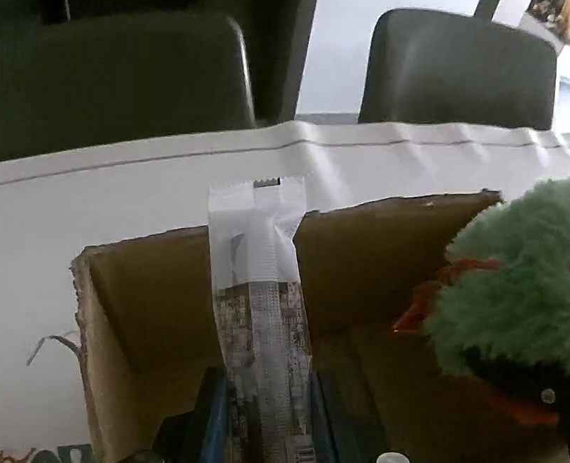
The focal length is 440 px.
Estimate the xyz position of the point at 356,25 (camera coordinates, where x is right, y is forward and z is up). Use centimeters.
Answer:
(23.3, 128.0, 67.0)

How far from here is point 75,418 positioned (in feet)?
0.854

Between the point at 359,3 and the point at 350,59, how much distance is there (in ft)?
0.730

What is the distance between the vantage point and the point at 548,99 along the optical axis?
1.989ft

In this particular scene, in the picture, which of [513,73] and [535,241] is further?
[513,73]

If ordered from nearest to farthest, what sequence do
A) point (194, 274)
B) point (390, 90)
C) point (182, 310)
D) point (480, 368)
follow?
point (480, 368)
point (194, 274)
point (182, 310)
point (390, 90)

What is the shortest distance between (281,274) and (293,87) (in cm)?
139.5

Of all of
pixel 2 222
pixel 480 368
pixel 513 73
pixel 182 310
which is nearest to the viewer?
pixel 480 368

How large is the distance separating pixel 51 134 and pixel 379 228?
1.188 ft

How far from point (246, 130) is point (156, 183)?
11.7cm

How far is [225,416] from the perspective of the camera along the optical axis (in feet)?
0.329

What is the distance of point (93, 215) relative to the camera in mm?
369

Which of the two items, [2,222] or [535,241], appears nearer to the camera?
[535,241]

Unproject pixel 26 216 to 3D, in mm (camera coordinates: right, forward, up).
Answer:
(-243, 358, 19)

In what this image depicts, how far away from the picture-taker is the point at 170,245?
18.1 cm

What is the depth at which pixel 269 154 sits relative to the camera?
444mm

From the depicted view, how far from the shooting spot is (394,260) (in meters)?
0.249

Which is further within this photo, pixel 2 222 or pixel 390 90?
pixel 390 90

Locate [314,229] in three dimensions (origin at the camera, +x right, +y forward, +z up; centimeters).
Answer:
(1.4, 20.1, 0.1)

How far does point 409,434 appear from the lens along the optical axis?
274 millimetres

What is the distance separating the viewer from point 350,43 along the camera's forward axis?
4.395 feet

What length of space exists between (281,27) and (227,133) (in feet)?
3.507

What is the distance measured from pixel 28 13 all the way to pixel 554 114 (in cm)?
135.3
